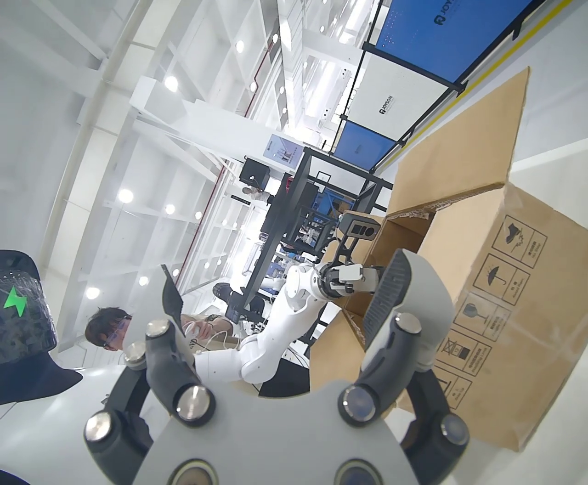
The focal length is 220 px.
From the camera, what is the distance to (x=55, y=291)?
2958mm

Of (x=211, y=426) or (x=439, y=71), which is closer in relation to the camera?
(x=211, y=426)

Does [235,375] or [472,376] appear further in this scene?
[235,375]

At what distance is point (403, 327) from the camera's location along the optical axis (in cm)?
7.0

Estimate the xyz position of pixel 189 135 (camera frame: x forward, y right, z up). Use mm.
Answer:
(3412, -1567, 1659)

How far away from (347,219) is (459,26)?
2.697m

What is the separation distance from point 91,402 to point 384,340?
0.516 m

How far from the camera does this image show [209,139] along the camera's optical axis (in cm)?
338.9

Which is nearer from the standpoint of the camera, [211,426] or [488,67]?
[211,426]

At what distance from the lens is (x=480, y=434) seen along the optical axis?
0.674 feet

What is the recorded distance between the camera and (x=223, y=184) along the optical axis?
5.233 meters

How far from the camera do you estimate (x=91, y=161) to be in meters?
2.890

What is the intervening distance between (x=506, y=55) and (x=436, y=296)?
111.04 inches

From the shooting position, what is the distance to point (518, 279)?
0.639ft

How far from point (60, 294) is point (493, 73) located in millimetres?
5642

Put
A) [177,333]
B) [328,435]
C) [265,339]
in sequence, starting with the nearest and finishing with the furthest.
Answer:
[328,435], [177,333], [265,339]

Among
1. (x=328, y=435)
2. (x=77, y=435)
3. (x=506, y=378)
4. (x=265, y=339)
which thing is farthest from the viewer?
(x=265, y=339)

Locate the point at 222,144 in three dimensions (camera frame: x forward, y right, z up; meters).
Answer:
(3.376, -1.027, 1.490)

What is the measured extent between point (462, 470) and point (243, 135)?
3.718 metres

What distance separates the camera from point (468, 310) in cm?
19.9

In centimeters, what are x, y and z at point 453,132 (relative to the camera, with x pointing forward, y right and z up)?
(28.2, 22.2, 14.7)

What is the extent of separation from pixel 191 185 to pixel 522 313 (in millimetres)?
5559

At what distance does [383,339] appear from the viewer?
7.3 centimetres
